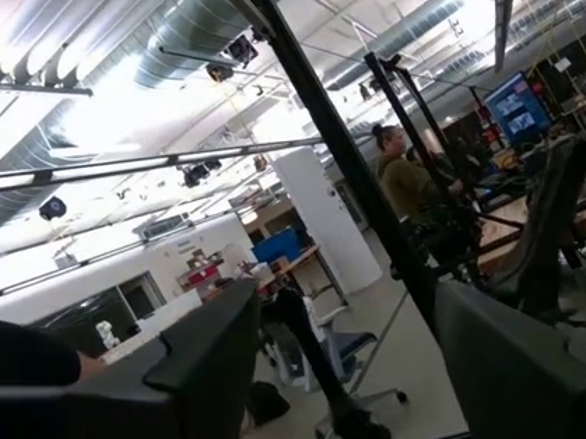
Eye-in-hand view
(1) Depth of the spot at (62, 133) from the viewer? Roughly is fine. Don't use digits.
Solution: three hundred one centimetres
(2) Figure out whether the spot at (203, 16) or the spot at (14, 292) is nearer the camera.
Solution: the spot at (203, 16)
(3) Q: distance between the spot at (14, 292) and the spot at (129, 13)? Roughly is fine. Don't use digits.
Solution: three hundred thirty-five centimetres
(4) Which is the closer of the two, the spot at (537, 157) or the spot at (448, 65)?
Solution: the spot at (537, 157)
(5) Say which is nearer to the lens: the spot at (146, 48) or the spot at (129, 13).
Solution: the spot at (129, 13)
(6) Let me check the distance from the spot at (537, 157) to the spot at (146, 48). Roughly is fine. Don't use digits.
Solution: two hundred thirty-four centimetres
